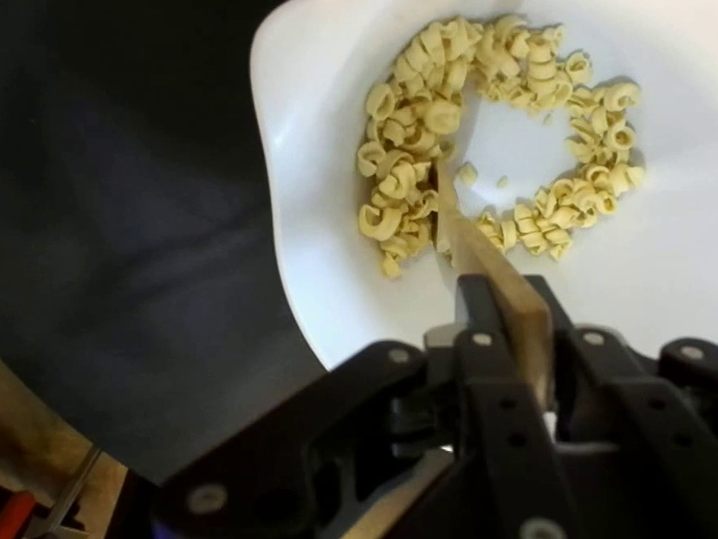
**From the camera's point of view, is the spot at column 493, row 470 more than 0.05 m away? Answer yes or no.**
Yes

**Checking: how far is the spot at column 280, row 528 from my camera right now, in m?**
Its depth is about 0.09 m.

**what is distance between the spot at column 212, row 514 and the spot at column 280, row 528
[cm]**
My estimate is 1 cm.

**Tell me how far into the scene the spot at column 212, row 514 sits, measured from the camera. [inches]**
Depth: 3 in.

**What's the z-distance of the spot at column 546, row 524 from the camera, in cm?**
It's 7 cm away.

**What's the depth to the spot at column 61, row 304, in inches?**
Looks like 18 in.

